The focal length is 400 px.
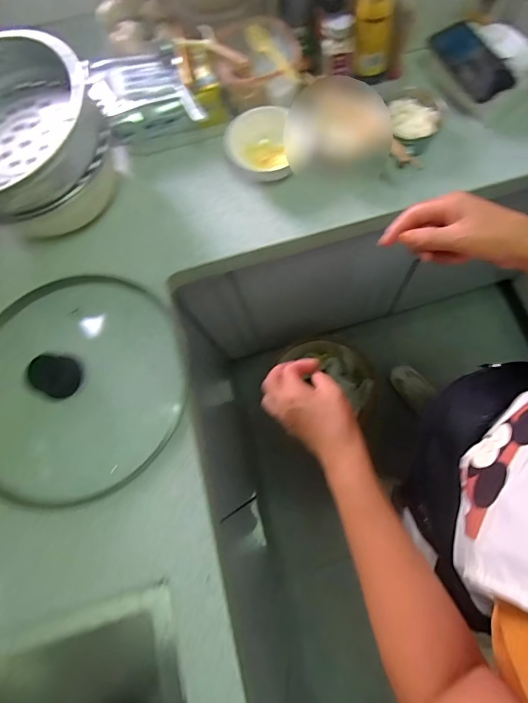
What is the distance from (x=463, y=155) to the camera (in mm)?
632

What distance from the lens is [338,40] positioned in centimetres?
59.8

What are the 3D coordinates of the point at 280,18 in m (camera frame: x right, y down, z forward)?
(0.032, -0.578, 0.635)

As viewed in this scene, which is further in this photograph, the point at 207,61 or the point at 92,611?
the point at 207,61

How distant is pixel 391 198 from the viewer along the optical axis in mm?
637

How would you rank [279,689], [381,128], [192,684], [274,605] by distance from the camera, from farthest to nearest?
1. [274,605]
2. [279,689]
3. [381,128]
4. [192,684]

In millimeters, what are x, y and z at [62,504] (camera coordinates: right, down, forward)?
(-255, 191, 553)

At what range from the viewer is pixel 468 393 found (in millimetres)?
422

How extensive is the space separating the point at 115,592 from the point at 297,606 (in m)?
1.399

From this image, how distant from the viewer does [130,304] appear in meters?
0.605

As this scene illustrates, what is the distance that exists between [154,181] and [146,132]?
83 millimetres

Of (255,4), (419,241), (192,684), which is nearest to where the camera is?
(419,241)

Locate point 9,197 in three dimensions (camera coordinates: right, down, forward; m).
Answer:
(-0.320, -0.202, 0.516)

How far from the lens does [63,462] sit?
57.1 centimetres

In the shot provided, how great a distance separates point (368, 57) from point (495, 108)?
0.755ft

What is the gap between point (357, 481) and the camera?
37.3 centimetres

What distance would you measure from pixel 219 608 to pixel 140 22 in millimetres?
946

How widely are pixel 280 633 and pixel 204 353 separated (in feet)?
3.620

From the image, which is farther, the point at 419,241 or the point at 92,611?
the point at 92,611

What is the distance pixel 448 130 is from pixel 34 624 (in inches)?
36.33

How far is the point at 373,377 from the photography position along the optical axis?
1.062 m

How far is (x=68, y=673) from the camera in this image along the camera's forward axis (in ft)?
2.310

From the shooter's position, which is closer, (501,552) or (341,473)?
(501,552)
